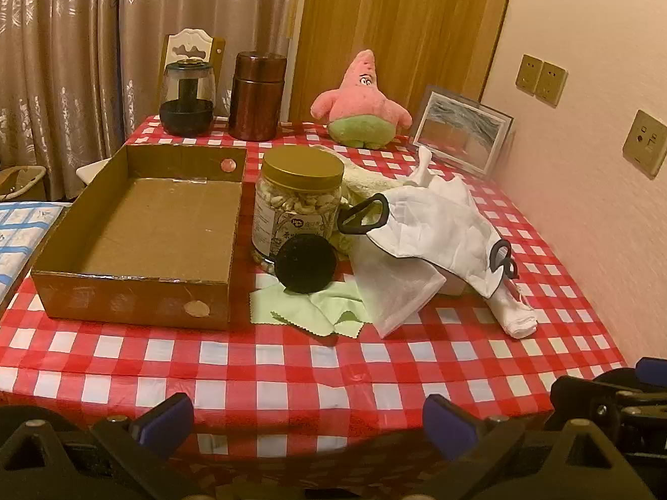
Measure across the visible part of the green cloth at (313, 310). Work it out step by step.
True size ≈ 12.8 cm
Edges: (250, 310), (365, 310)
Apparent size = 365 − 250 = 115 px
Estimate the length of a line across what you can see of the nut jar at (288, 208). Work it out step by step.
True size ≈ 9.2 cm
Edges: (255, 205), (336, 214)
Apparent size = √((336 − 255)² + (214 − 205)²) = 81 px
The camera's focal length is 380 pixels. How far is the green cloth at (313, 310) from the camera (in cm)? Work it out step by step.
Distance from the camera = focal length × true size / apparent size = 380 × 12.8 / 115 = 42.3 cm
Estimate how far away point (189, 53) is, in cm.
111.3
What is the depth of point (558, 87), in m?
0.53
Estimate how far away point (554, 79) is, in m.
0.54
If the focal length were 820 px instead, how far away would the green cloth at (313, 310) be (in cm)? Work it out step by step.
Distance from the camera = focal length × true size / apparent size = 820 × 12.8 / 115 = 91.3 cm
